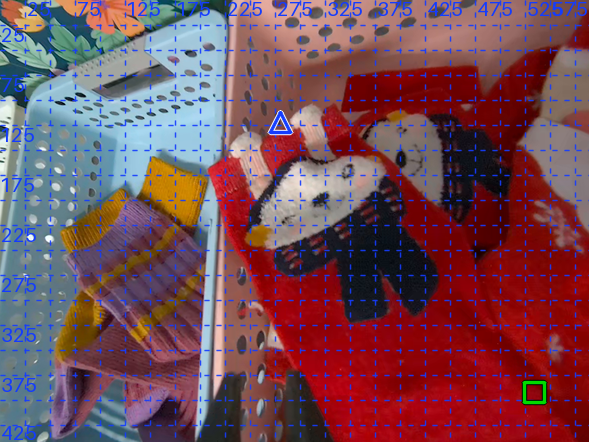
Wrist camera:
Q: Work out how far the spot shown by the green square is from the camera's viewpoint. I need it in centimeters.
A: ~13.0 centimeters
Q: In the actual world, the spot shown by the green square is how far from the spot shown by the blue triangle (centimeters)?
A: ~16.6 centimeters
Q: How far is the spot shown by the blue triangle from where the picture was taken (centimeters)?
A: ~20.9 centimeters
